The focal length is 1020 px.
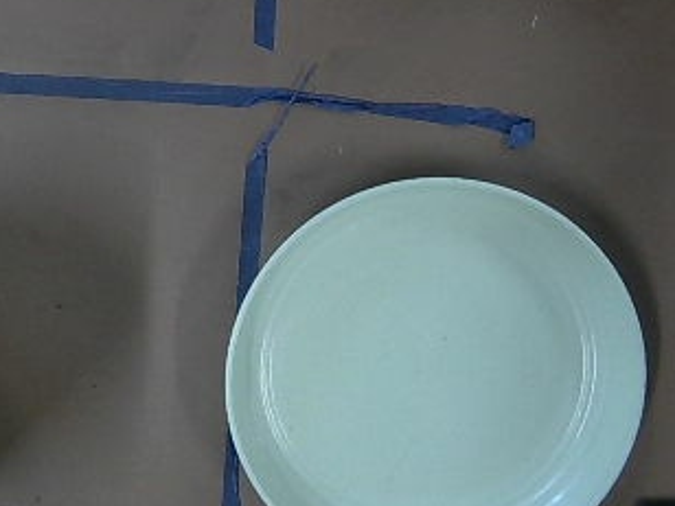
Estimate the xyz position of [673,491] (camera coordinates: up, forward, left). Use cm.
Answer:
(-12.0, 55.0, -17.0)

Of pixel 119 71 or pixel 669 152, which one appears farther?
pixel 669 152

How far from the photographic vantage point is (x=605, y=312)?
1.674 ft

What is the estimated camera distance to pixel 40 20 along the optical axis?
1.547 ft

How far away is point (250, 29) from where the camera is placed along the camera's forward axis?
1.580 feet

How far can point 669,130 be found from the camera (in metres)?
0.51

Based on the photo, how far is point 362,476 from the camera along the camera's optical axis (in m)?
0.53

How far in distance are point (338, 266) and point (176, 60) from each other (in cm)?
12.7

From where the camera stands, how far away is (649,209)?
0.52 meters

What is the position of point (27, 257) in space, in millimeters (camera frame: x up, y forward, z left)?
(-3, 496, 153)

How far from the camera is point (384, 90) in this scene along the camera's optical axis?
1.620ft

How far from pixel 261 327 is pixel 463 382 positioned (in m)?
0.10

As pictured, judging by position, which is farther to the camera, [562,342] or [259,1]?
[562,342]

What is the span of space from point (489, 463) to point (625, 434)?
67 millimetres

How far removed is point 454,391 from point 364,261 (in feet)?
0.26

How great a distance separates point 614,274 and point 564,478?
106 mm

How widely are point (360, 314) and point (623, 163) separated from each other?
0.15 metres

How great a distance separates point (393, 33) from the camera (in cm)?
48.8

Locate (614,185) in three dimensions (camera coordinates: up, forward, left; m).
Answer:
(0.034, 0.514, -0.135)

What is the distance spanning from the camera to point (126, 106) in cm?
48.4
